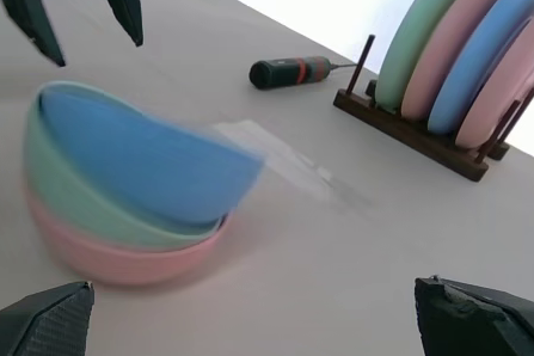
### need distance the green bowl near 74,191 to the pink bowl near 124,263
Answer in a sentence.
The direct distance between the green bowl near 74,191 and the pink bowl near 124,263 works out to 2.1 inches.

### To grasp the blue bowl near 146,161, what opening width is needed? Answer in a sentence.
The blue bowl near 146,161 is roughly 1.9 inches across.

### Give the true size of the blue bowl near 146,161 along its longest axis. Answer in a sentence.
The length of the blue bowl near 146,161 is about 4.7 inches.

